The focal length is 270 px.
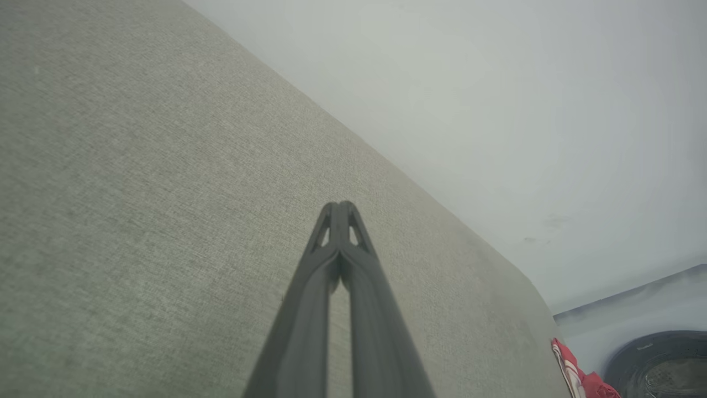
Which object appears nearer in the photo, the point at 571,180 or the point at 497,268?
the point at 497,268

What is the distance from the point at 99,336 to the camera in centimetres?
12.1

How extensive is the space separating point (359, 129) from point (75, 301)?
56.8cm

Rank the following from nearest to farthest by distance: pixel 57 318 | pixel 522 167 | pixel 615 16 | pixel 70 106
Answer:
pixel 57 318 → pixel 70 106 → pixel 615 16 → pixel 522 167

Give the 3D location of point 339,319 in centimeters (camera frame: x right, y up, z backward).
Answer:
(-1.0, -10.0, -20.6)

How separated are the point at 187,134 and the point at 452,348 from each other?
315mm

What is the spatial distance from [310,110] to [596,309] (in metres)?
1.157

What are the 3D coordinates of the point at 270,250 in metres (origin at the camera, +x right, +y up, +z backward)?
(-0.061, -0.046, -0.202)

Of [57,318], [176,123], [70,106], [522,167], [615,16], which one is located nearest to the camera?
[57,318]

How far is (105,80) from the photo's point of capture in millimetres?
194

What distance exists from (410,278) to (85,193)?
0.272 metres

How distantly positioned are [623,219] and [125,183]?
111.5 centimetres

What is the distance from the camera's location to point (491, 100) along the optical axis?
578mm

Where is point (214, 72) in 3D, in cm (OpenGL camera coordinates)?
(-14.8, 12.6, -28.9)

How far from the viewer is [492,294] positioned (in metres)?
0.401

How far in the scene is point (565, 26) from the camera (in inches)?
19.16

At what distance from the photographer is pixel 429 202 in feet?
1.543

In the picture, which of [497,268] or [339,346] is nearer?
[339,346]

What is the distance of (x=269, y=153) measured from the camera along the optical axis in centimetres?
26.2

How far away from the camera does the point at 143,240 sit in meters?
0.152

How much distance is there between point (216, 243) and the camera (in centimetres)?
17.9

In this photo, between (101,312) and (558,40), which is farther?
(558,40)

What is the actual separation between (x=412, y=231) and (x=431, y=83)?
14.10 inches
